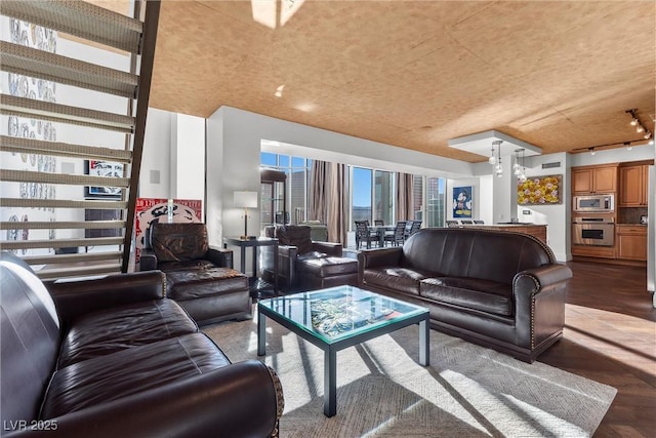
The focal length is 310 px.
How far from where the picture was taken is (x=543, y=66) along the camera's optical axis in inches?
128

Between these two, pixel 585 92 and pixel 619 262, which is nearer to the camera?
pixel 585 92

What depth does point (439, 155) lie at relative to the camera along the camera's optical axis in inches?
322

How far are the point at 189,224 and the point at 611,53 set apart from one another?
16.0 feet

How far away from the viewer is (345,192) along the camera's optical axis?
10.3 m

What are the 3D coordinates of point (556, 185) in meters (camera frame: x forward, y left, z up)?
(7.51, -5.56, 0.82)

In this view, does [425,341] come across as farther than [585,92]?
No

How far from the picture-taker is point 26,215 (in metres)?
3.21

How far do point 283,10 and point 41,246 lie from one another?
2566 mm

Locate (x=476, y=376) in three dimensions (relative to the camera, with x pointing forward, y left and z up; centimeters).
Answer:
(201, -97, -103)

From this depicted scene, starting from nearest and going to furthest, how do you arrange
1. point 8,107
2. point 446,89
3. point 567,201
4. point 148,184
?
point 8,107, point 446,89, point 148,184, point 567,201

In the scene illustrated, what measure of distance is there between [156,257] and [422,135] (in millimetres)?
5163

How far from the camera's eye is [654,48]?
2.92 metres

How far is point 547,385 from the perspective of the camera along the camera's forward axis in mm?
1920

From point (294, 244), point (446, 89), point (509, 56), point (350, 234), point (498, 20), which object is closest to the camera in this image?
point (498, 20)

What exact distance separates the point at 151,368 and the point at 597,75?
488 centimetres

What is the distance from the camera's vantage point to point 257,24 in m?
2.57

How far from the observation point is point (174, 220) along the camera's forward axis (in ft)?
15.3

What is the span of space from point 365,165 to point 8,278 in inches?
270

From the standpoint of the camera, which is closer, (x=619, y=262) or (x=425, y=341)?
(x=425, y=341)

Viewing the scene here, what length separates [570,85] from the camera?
372 cm

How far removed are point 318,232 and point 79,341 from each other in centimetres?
479

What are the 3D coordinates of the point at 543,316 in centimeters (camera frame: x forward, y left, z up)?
(231, -162, -73)
